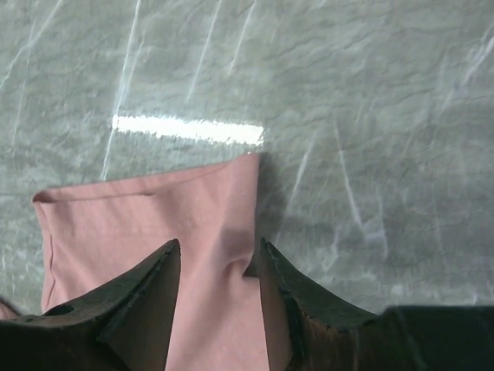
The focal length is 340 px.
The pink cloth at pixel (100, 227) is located 10.5 centimetres from the end effector's fingertips.
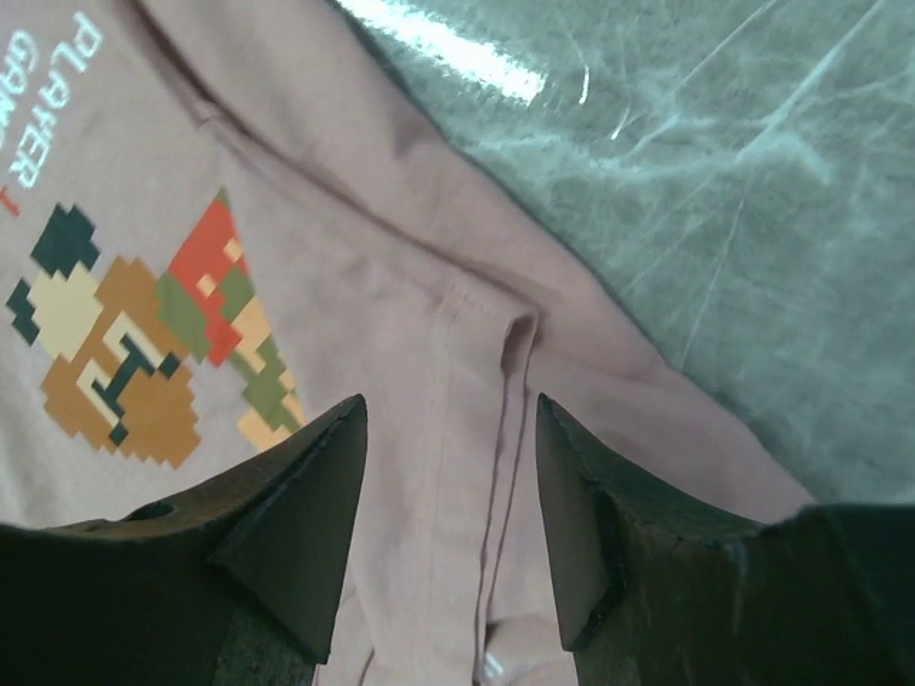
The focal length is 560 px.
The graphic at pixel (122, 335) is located 17.3 centimetres from the end effector's fingertips.
